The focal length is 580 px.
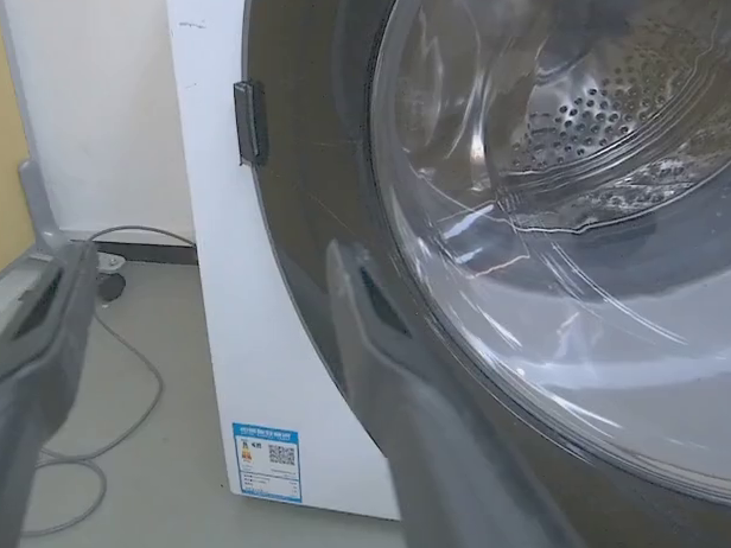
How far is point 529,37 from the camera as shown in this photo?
42.7 cm

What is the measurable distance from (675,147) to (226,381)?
0.418m

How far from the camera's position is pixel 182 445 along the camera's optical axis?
0.756m

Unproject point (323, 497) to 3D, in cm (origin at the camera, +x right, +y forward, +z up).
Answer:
(-4.8, 64.6, -23.8)

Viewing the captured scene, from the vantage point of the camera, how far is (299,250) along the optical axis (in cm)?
44.2

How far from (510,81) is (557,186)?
0.092 meters

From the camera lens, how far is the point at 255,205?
45.8 cm

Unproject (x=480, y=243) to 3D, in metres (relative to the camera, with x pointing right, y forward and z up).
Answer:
(0.088, 0.501, 0.025)

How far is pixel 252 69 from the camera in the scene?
37.4cm

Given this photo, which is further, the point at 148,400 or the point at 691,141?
the point at 148,400

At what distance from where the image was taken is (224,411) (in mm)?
589

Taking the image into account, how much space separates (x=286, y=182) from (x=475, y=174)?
0.507 ft

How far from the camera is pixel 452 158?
471 millimetres

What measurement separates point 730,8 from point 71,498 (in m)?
0.790

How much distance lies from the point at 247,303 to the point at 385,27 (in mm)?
257

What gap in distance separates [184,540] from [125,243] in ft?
2.174

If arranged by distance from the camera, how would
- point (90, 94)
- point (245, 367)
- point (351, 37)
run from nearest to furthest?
point (351, 37) < point (245, 367) < point (90, 94)

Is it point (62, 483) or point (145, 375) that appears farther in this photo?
point (145, 375)

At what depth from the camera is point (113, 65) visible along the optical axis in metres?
0.936

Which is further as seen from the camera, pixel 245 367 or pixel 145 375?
pixel 145 375

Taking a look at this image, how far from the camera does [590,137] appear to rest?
46.6 cm

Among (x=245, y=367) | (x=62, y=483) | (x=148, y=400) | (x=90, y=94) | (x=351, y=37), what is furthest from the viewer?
(x=90, y=94)

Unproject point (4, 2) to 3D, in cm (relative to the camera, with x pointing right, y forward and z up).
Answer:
(-62.7, 87.3, 47.9)
